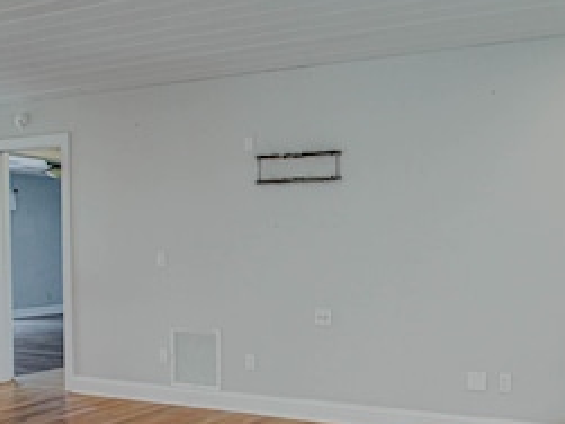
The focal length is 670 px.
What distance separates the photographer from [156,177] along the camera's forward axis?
225 inches

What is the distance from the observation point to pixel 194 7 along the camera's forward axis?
411 centimetres

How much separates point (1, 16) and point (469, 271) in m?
3.38

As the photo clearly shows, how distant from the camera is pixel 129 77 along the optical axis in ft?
18.2

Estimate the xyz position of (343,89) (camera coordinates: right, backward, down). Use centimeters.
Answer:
(46, -493, -87)

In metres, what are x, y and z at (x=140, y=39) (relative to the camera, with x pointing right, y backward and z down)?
(-0.93, -4.67, -1.13)

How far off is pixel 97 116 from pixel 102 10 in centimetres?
195

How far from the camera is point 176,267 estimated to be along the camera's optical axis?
558cm

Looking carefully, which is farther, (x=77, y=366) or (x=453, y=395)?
(x=77, y=366)

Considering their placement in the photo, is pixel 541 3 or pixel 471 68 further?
pixel 471 68

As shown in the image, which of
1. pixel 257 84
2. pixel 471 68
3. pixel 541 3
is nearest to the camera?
pixel 541 3

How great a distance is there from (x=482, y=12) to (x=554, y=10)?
0.40m

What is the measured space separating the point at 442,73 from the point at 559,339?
1.94m

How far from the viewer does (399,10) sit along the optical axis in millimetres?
3970

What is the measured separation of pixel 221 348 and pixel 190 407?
555 mm

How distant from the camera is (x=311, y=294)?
496cm

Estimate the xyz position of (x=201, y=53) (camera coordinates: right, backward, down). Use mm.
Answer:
(-551, -4890, -1098)

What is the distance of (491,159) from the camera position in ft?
14.3

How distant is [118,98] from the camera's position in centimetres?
595

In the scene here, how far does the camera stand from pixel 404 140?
467cm

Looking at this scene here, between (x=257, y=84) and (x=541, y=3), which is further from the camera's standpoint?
(x=257, y=84)

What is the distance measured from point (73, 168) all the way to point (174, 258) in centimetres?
132

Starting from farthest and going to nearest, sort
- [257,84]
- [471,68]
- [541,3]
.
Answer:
[257,84], [471,68], [541,3]
